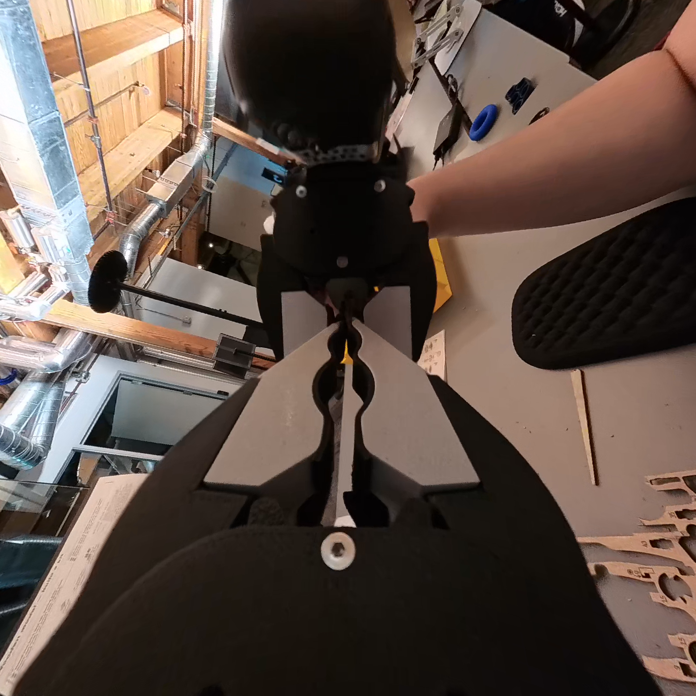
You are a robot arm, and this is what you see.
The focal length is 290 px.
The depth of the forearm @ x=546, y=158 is 9 in.
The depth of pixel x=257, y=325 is 84 in.
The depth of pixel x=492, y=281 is 17 in.
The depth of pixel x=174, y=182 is 177 in.
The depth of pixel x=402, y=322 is 6 in.
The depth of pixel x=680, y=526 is 8 in.
